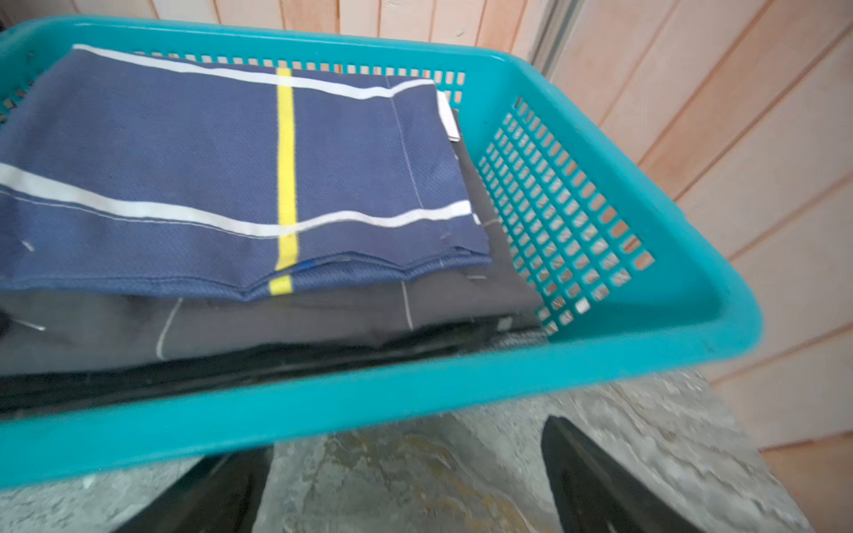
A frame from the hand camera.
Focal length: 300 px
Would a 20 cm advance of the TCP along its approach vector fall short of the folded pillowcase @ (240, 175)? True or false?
False
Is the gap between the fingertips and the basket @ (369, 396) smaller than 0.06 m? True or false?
True
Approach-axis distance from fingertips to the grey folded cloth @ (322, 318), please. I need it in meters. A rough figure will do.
0.05 m
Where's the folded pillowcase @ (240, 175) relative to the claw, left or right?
Left
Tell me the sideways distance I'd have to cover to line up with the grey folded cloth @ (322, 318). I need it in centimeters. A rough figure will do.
Left by 4 cm
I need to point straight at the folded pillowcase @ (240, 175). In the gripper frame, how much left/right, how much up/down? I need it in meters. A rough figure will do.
Left by 0.09 m, up by 0.06 m
